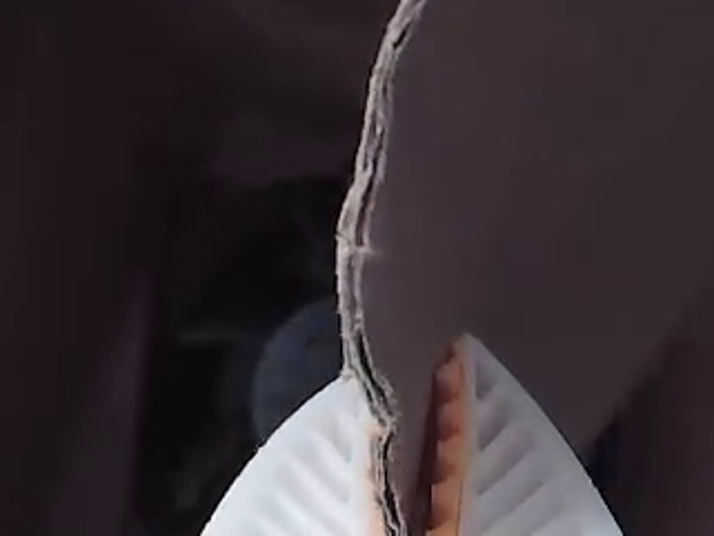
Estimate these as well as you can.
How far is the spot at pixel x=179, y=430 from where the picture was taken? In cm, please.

Depth: 27.5 cm.

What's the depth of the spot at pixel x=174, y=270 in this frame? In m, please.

0.289 m from the camera.

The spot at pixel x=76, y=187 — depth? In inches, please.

10.7 in or so.

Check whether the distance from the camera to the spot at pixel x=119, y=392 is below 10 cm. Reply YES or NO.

NO

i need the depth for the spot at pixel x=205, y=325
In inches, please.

Roughly 11.1 in from the viewpoint.

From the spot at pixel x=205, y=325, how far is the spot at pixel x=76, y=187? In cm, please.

Looks like 4.3 cm.

